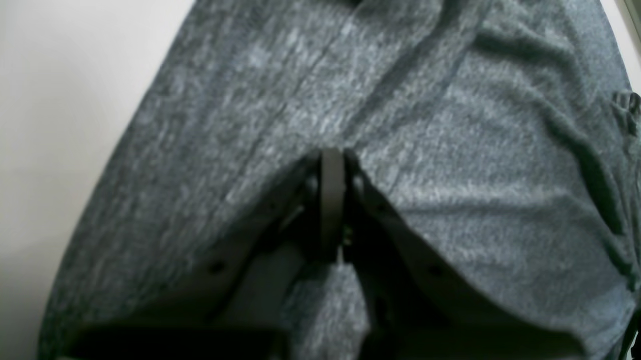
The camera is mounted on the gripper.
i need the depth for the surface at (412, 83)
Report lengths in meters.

0.129 meters

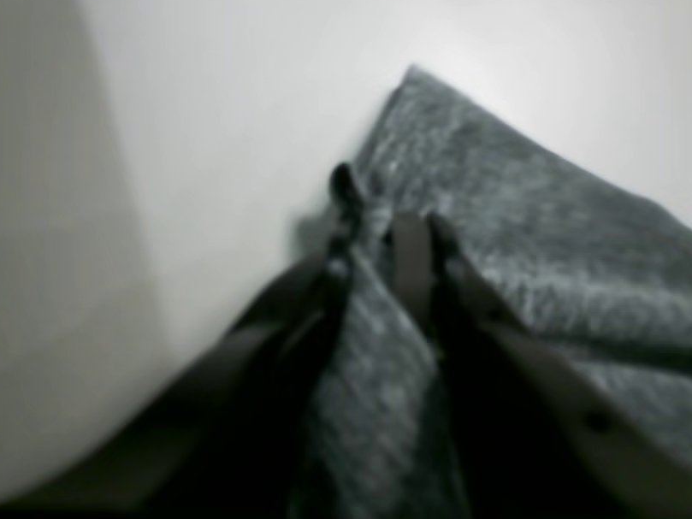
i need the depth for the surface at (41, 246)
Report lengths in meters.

0.132 meters

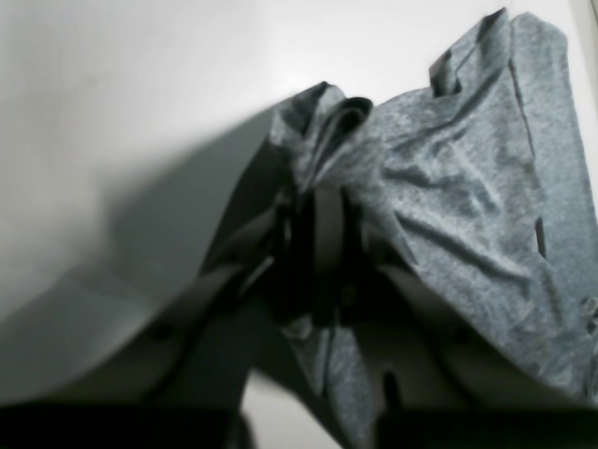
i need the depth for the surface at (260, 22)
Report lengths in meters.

0.181 meters

